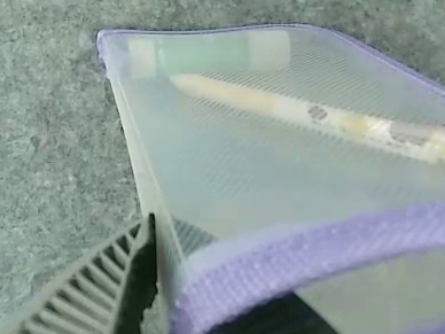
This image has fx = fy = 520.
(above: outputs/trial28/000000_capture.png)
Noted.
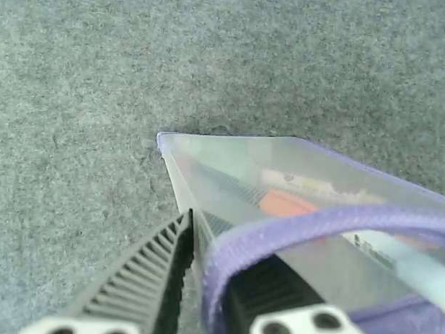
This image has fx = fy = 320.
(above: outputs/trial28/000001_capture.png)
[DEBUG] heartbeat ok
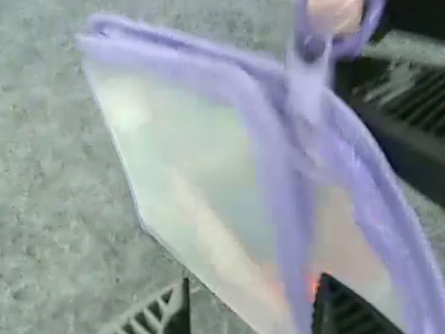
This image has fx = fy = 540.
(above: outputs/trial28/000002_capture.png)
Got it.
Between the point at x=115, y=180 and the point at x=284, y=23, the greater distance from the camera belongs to the point at x=284, y=23.
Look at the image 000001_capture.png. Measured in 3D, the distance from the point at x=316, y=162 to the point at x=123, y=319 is 22.9 cm.
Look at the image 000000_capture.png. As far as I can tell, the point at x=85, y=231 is 27.0 cm from the camera.
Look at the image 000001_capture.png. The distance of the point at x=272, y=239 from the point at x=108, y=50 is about 25.1 cm.
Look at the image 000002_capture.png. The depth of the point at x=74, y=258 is 32.4 cm.
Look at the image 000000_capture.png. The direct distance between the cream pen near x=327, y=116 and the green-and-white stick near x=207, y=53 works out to 7.1 cm.
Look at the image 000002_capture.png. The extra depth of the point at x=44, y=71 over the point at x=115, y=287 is 4.9 cm.
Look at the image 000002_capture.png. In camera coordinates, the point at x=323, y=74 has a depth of 13.4 cm.
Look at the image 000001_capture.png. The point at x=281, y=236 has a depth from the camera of 10.2 cm.
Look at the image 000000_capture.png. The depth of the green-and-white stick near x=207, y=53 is 26.5 cm.
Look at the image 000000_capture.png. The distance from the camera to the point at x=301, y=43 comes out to 28.0 cm.
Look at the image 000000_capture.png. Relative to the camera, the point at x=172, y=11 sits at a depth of 28.1 cm.
